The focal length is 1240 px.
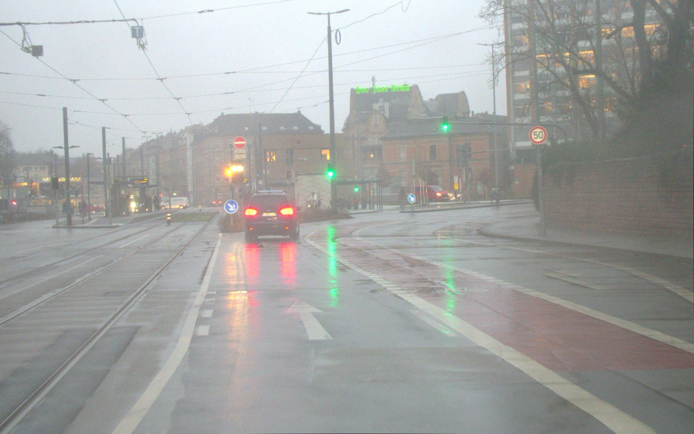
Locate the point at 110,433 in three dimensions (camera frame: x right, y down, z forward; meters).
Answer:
(-1.51, 1.41, 7.96)

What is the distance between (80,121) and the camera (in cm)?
3150

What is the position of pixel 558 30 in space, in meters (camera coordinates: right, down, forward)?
(7.96, -6.72, 46.00)

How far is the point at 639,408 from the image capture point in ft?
29.4

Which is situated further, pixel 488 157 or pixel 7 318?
pixel 488 157

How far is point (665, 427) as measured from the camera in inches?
320

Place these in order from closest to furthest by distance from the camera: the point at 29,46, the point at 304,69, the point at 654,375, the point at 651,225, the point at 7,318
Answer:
1. the point at 654,375
2. the point at 7,318
3. the point at 29,46
4. the point at 651,225
5. the point at 304,69

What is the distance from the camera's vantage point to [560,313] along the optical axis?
40912mm

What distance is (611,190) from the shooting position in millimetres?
41770

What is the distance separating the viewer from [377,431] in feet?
26.1

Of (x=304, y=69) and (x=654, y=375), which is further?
(x=304, y=69)

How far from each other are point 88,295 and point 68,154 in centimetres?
1322

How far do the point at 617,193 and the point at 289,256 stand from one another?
18397 mm

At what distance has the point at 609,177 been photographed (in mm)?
42352

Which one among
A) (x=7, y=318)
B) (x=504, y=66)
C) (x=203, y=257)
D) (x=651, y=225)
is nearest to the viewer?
(x=7, y=318)

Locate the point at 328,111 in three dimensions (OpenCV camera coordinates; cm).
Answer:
(-73, -444, 5513)

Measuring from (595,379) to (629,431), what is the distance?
2.19 m

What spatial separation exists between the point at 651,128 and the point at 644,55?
327cm

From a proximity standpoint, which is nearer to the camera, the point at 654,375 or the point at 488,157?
the point at 654,375

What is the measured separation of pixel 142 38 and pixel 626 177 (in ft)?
56.3

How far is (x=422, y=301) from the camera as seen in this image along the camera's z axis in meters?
17.1

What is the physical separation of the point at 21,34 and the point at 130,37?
8.82 feet

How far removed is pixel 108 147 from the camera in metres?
31.8
